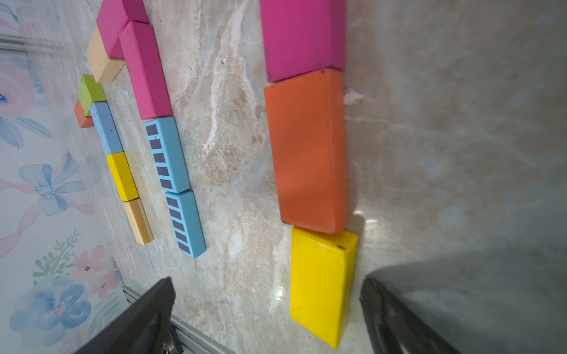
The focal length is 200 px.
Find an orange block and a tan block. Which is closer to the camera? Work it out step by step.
Orange block: at (304, 100), depth ~ 7.6 cm
Tan block: at (134, 208), depth ~ 27.2 cm
Comparison: 7.6 < 27.2
Closer to the camera: orange block
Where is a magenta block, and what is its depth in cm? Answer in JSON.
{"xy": [117, 19], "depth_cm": 15.1}
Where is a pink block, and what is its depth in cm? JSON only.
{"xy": [304, 27], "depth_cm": 6.9}
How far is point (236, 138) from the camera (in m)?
0.13
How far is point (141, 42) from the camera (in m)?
0.14
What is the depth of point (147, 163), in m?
0.23
